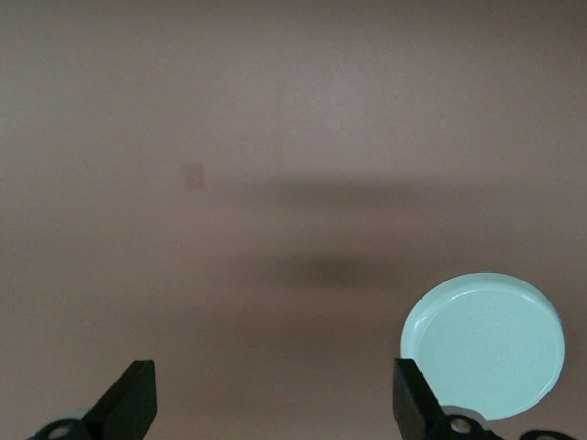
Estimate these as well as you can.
Q: Depth order question: does the green plate located at (482, 343) come after point (414, 395) going away from the camera? Write 1 for yes and 0 for no.
A: 1
Q: Find the depth of point (451, 214). I need it in cm.
A: Approximately 43.0 cm.
Q: From the viewpoint of this shot, is point (369, 405) under 30 cm away? Write 1 for yes and 0 for no.
A: 0
Q: What's the depth to point (181, 222) in cm?
A: Approximately 46.8 cm.
Q: Depth reading at point (307, 71) in cm?
A: Approximately 41.7 cm.
Q: Let me check the distance from the green plate located at (482, 343) to point (369, 405). I need it in cm.
A: Approximately 15.6 cm.
